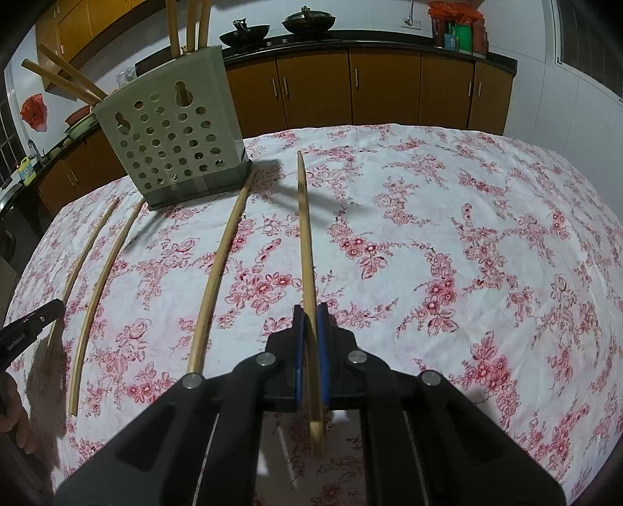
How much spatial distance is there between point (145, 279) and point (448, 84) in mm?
1596

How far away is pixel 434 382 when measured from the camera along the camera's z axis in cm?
6.2

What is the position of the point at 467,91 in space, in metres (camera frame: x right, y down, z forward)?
(0.958, -0.989, 0.960)

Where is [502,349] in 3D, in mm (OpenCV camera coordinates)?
(112, 55, 96)

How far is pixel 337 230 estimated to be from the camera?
172 mm

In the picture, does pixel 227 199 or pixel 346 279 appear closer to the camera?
pixel 346 279

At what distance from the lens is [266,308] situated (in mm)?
136

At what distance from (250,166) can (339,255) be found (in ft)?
0.507

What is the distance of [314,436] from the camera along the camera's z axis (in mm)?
87

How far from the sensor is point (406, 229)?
6.52 inches

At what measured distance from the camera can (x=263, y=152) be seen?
27.1 cm

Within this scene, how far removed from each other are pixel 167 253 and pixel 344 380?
0.174m

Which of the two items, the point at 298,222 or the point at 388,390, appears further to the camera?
the point at 298,222

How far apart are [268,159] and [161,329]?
21.0cm

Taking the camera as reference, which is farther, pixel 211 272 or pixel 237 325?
pixel 211 272

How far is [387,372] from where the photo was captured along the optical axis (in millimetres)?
70

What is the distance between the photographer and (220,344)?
12.4 cm

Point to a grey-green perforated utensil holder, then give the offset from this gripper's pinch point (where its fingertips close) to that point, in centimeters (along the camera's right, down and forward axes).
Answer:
(175,140), offset (-12.3, -13.9, 4.4)
